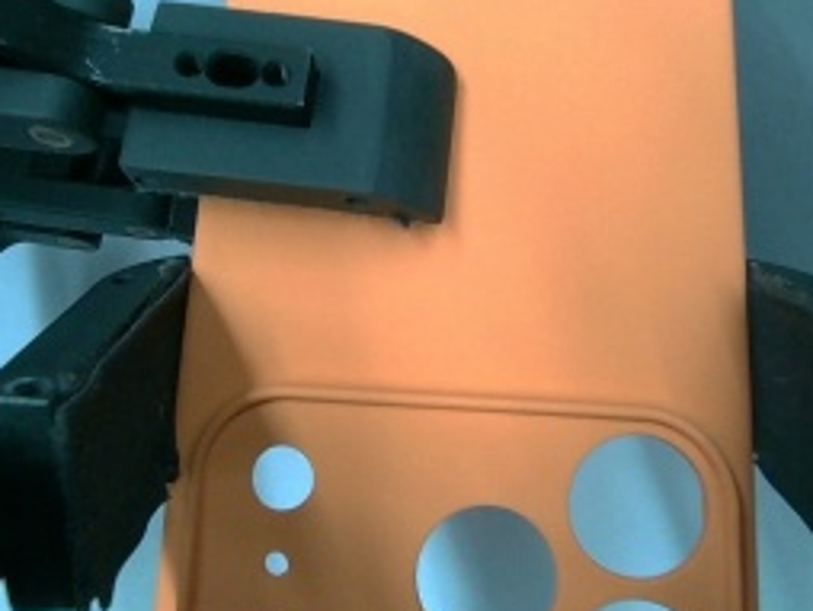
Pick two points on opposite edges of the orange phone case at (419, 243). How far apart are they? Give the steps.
Real size ~ 6.6 cm
Endpoints: (196, 243), (740, 243)
Size in the image = 740 - 196 = 544 px
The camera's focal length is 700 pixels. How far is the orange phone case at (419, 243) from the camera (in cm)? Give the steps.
Depth = focal length * real size / size in the image = 700 * 6.6 / 544 = 8.5 cm
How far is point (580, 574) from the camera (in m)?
0.076
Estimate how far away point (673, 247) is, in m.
0.083
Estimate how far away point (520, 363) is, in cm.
8.0
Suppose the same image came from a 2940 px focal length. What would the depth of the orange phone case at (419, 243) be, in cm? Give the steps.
Depth = focal length * real size / size in the image = 2940 * 6.6 / 544 = 35.7 cm
